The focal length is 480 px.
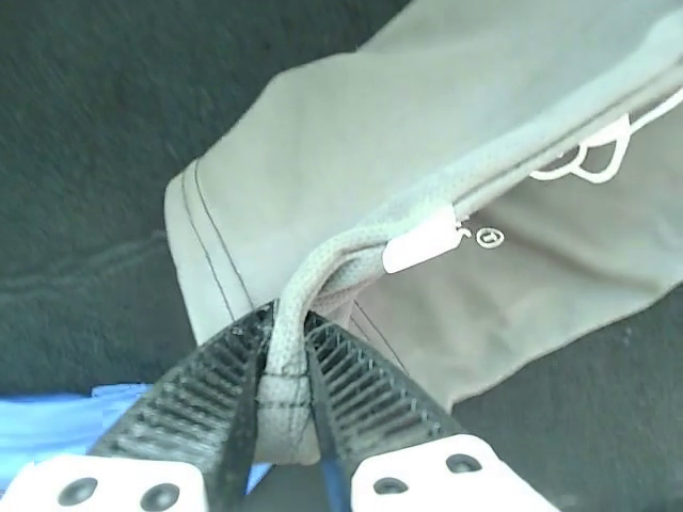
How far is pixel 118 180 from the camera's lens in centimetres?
22.9

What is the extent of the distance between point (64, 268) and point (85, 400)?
7.2 cm

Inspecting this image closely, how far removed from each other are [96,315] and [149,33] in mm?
141

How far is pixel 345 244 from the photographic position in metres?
0.124

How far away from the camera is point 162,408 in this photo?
0.296 feet

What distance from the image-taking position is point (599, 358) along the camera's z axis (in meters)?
0.265

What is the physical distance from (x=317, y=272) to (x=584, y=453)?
24.7 centimetres

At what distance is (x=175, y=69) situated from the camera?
0.214m

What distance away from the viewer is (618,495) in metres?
0.290

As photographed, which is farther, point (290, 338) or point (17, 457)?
point (17, 457)

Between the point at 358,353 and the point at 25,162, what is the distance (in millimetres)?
203

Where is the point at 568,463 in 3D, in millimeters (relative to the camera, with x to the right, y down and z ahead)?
(139, 126, 284)

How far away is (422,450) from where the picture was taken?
0.081 metres

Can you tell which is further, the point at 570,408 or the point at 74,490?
the point at 570,408

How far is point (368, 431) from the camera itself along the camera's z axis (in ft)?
0.287

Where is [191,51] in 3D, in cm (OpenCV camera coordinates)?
(-6.0, -8.5, 21.2)

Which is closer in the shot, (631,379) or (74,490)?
(74,490)
